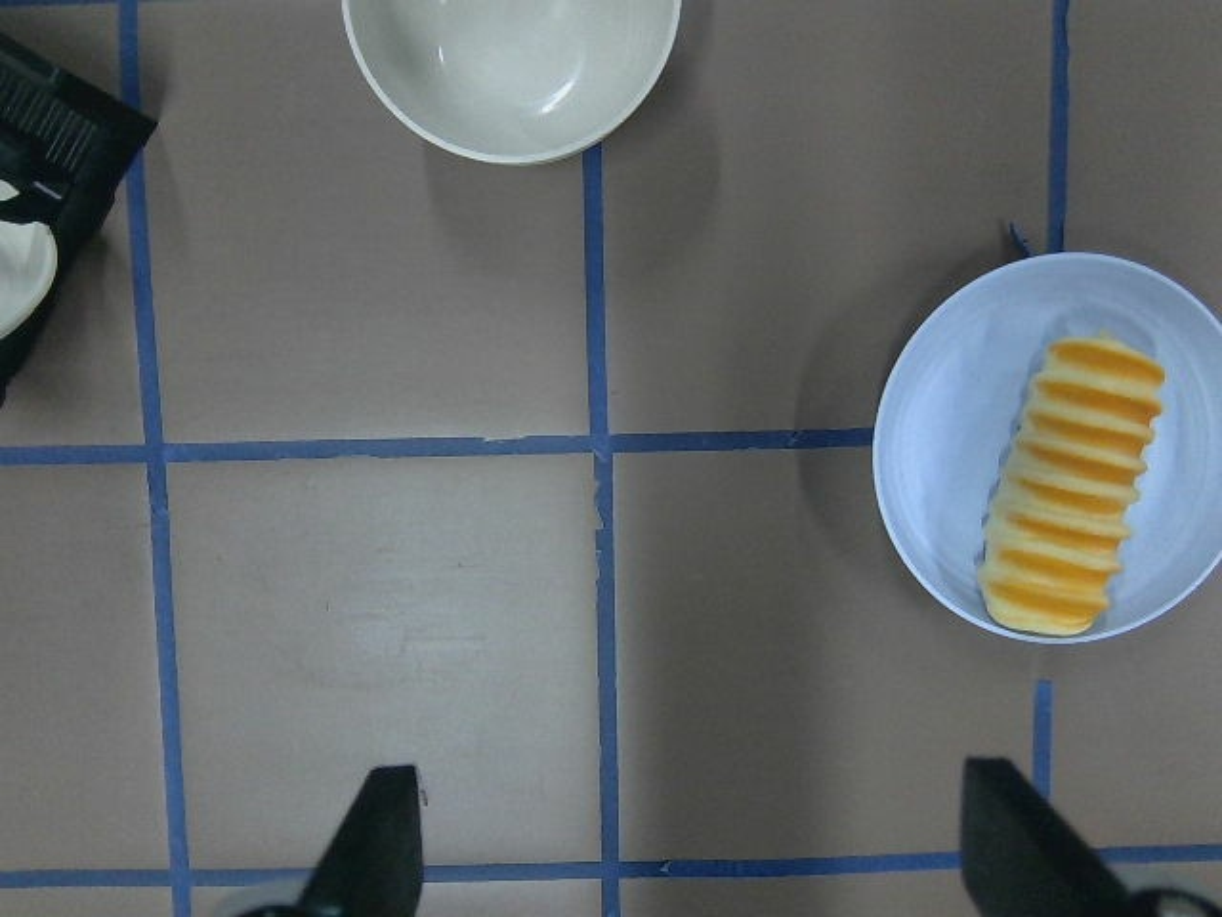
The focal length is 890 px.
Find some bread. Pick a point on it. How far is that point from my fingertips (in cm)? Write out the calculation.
Where the fingertips would meet: at (684, 779), depth ~ 16.0 cm
Bread: at (1054, 530), depth ~ 43.7 cm
Ahead = object depth - fingertip depth = 43.7 - 16.0 = 27.7 cm
Right of the fingertips ~ 20.4 cm
Down from the fingertips ~ -2.4 cm
Straight-line distance = sqrt(ahead**2 + right**2 + down**2) = sqrt(27.7**2 + 20.4**2 + (-2.4)**2) = 34.5 cm
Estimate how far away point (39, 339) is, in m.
0.470
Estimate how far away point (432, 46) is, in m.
0.443
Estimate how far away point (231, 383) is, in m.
0.473
